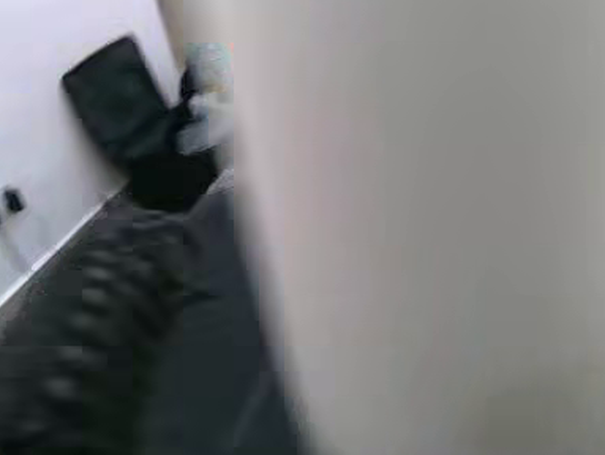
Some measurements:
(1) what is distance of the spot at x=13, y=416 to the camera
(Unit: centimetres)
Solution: About 7.7 centimetres
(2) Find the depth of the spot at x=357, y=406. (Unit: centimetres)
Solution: About 6.6 centimetres
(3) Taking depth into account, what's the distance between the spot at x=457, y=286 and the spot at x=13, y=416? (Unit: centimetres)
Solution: About 5.5 centimetres
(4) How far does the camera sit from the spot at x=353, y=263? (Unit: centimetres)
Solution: About 6.1 centimetres
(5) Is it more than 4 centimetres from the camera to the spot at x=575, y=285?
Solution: Yes
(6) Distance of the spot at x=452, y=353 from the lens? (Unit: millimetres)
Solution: About 61 millimetres
